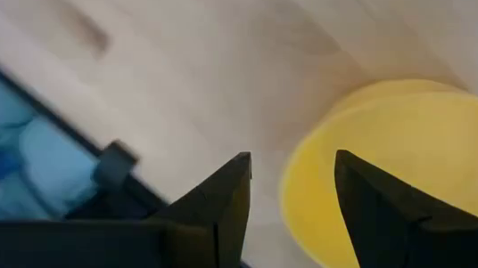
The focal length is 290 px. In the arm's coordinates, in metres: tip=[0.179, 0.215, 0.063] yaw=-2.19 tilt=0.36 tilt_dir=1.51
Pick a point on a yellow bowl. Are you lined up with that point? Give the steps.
Yellow bowl: pixel (450, 141)
Spot straight below the gripper: (315, 90)
Error right in the image ≈ 0.076 m
Error up in the image ≈ -0.020 m
Image right, in the arm's axes = (cos(yaw), sin(yaw)) = (cos(-2.19), sin(-2.19)) = (-0.580, -0.814)
Image up, in the arm's axes = (-sin(yaw), cos(yaw)) = (0.814, -0.580)
Move = error right × image right + error up × image up = 0.076 × (-0.580, -0.814) + (-0.020) × (0.814, -0.580) = (-0.060, -0.050) m
New position = tip + move = (0.179, 0.215) + (-0.060, -0.050) = (0.119, 0.165) m
Length of the move = √((-0.060)² + (-0.050)²) = 0.078 m
Lined up (within 0.02 m)? 0.078 ≥ 0.02, so no
